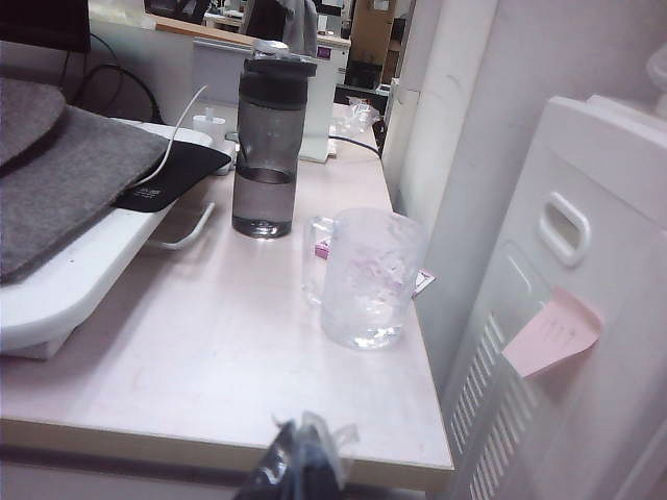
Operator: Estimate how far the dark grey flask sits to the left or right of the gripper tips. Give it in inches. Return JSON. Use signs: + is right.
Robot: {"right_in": -2.9}
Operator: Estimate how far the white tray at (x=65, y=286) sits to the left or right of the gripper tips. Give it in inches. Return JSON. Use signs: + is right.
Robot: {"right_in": -7.0}
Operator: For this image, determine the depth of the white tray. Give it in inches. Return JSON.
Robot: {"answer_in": 12.5}
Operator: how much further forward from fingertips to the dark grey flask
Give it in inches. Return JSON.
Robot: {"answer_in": 17.0}
